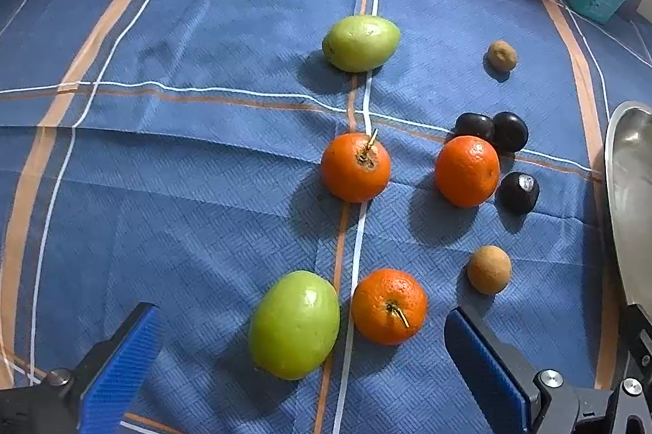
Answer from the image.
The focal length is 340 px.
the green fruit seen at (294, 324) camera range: 135 mm
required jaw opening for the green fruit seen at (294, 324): 38 mm
